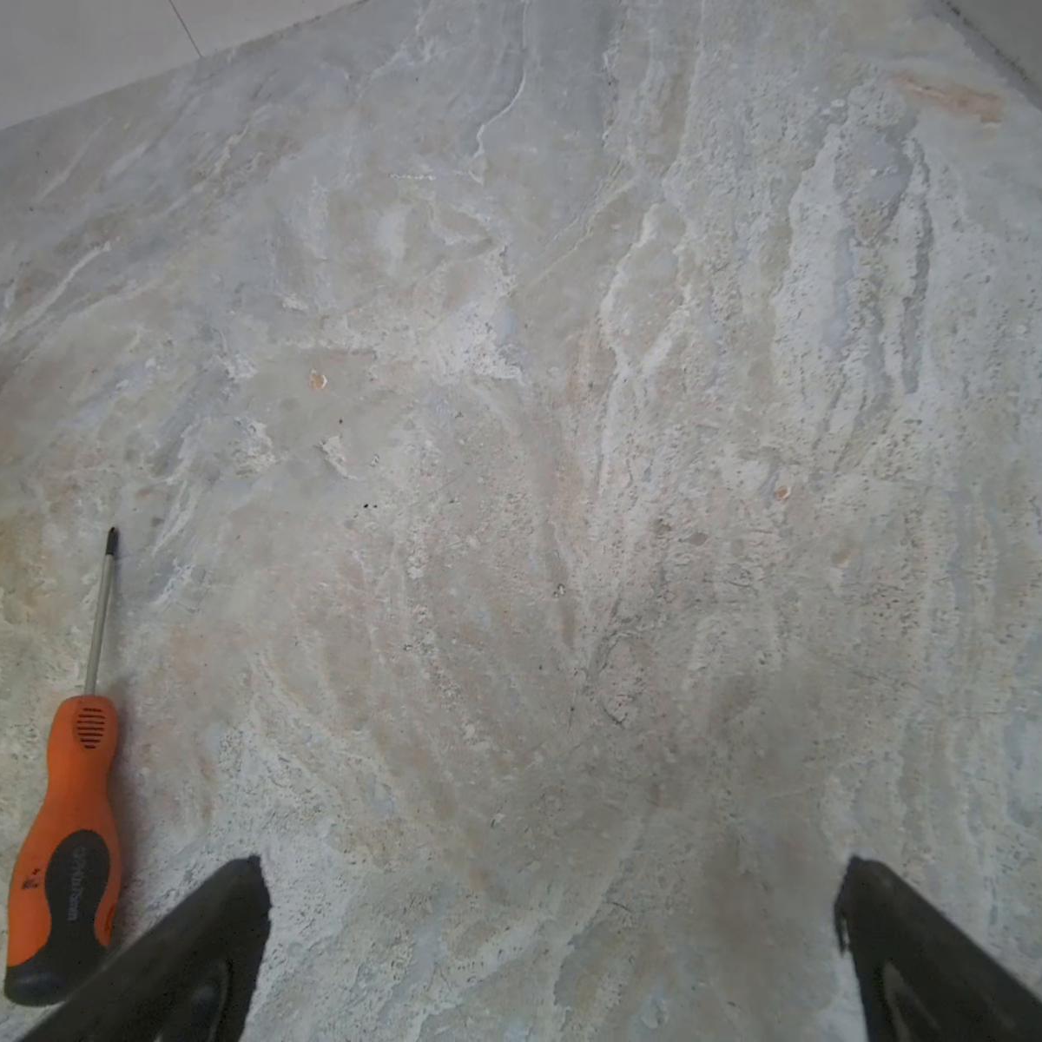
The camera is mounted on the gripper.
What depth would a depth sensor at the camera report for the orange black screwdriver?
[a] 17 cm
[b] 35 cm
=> a
